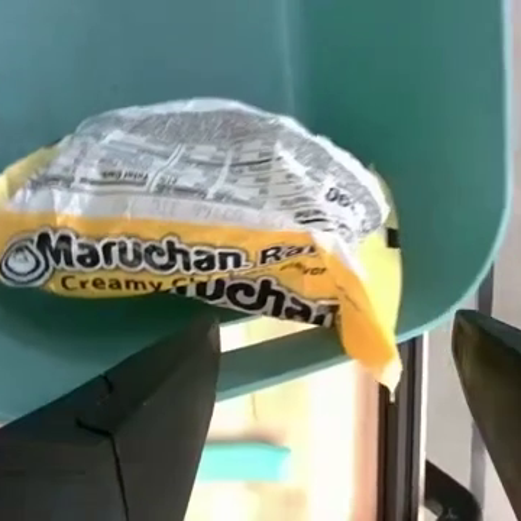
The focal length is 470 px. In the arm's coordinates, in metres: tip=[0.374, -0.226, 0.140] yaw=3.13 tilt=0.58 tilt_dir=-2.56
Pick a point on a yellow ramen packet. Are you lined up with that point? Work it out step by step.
Yellow ramen packet: at (204, 188)
Where the gripper would land: (292, 317)
Error right in the picture ≈ -0.022 m
Error up in the picture ≈ 0.037 m
Picture right, in the arm's axes = (cos(yaw), sin(yaw)) = (cos(3.13), sin(3.13)) = (-1.000, 0.012)
Picture up, in the arm's axes = (-sin(yaw), cos(yaw)) = (-0.012, -1.000)
Move = error right * picture right + error up * picture up = -0.022 * (-1.000, 0.012) + 0.037 * (-0.012, -1.000) = (0.022, -0.037) m
Target = tip + move = (0.374, -0.226) + (0.022, -0.037) = (0.396, -0.263) m
Length of the move = sqrt(0.022^2 + (-0.037)^2) = 0.043 m
Lined up (within 0.02 m)? 0.043 >= 0.02, so no
